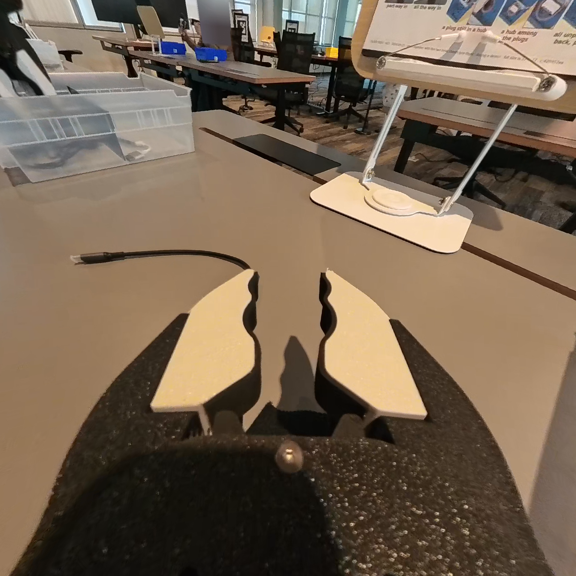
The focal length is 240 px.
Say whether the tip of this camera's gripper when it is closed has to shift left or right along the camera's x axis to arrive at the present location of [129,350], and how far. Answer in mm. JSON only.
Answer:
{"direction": "left", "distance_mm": 124}

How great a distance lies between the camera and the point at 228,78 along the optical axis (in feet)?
7.42

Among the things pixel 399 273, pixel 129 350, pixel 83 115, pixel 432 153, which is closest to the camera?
pixel 129 350

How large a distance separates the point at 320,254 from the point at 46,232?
1.056ft

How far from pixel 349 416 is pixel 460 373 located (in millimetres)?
185

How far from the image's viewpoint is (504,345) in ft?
0.71

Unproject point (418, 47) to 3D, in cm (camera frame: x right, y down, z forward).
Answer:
(16.9, -31.0, 31.2)

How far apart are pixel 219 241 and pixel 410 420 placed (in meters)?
0.27

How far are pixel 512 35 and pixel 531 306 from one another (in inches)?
11.38

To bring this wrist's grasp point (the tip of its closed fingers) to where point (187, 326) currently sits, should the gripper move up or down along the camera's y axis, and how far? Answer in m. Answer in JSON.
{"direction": "down", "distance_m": 0.022}

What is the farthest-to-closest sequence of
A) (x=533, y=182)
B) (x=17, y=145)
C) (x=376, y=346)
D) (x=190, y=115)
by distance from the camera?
(x=533, y=182), (x=190, y=115), (x=17, y=145), (x=376, y=346)

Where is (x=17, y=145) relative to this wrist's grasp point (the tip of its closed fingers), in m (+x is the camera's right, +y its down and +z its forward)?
(-0.362, -0.182, 0.179)

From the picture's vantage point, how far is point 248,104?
4567mm

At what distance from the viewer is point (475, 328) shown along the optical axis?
22.7 centimetres

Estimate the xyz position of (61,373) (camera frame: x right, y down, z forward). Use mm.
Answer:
(-161, 61, 173)

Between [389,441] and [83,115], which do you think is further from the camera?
[83,115]

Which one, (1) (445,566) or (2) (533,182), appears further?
(2) (533,182)

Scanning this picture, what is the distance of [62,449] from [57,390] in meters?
0.04

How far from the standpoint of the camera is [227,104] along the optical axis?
438.1 centimetres

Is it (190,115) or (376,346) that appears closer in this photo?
(376,346)

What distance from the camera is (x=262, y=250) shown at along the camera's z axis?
11.29 inches

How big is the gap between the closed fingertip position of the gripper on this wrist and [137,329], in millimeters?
145

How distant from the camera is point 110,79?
1.596ft

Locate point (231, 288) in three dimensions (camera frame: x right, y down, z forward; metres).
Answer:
(-0.025, 0.000, 0.109)

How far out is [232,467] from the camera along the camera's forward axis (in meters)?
0.05

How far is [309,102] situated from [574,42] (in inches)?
221.19

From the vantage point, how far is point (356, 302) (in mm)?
104
